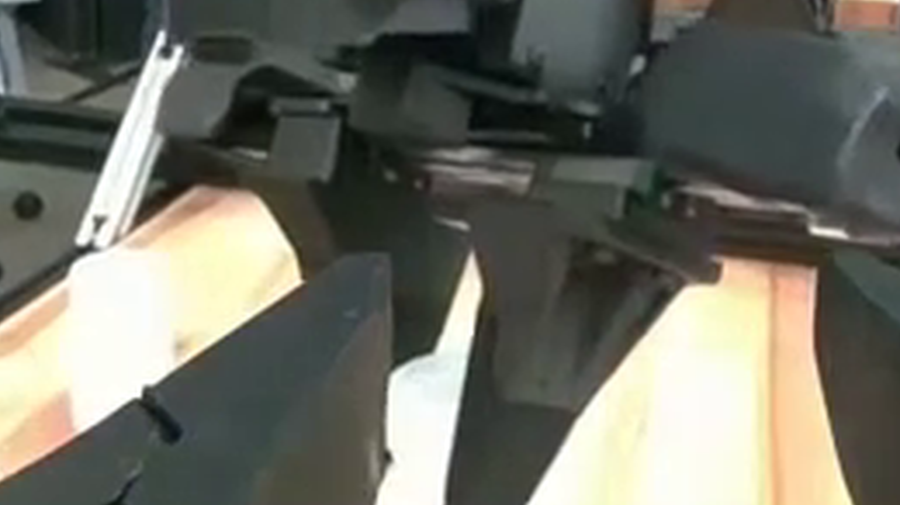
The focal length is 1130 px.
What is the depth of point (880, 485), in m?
0.093
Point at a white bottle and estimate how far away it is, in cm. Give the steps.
Position in the image: (119, 347)
Endpoints: (59, 344), (172, 328)
Size in the image = √((172 − 59)² + (344 − 328)²) = 114 px
Real size ≈ 4.5 cm
Distance from the camera = focal length × real size / size in the image = 1130 × 4.5 / 114 = 44.6 cm
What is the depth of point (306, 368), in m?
0.078
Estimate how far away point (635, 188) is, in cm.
20.0
